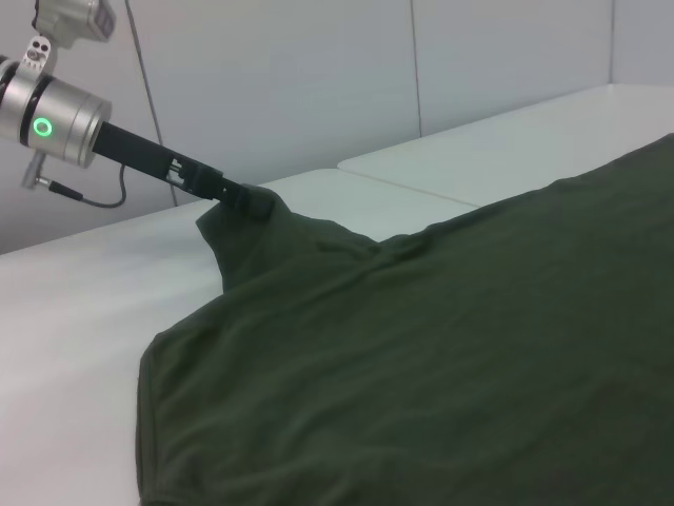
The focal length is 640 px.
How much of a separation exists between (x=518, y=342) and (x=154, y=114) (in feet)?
1.846

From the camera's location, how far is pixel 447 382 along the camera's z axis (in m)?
0.359

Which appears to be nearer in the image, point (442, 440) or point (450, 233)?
point (442, 440)

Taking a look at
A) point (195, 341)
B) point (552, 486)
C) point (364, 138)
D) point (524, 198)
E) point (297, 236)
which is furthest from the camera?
point (364, 138)

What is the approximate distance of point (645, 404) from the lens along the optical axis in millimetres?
320

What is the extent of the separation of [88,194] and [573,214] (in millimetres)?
547

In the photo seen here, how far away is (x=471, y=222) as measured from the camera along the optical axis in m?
0.589

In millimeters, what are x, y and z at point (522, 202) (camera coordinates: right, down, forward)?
(176, -50, 628)

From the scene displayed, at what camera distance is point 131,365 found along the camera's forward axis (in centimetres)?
43.3

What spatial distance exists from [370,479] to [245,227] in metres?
0.326

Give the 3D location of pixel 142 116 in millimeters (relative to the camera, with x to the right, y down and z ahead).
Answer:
(-242, -166, 775)

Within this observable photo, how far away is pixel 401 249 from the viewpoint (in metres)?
0.529

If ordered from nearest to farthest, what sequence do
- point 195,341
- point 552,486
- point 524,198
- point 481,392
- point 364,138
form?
1. point 552,486
2. point 481,392
3. point 195,341
4. point 524,198
5. point 364,138

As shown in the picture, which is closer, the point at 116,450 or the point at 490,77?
the point at 116,450

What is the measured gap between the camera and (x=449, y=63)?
3.169ft

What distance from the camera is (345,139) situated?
921 mm

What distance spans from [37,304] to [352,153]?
19.96 inches

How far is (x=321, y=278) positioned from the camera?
49.5 cm

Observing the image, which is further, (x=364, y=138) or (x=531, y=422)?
(x=364, y=138)

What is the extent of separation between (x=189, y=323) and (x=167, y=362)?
0.044m

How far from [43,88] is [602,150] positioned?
0.605m

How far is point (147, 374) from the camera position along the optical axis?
406 mm

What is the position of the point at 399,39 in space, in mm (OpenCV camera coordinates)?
(80, -306, 914)
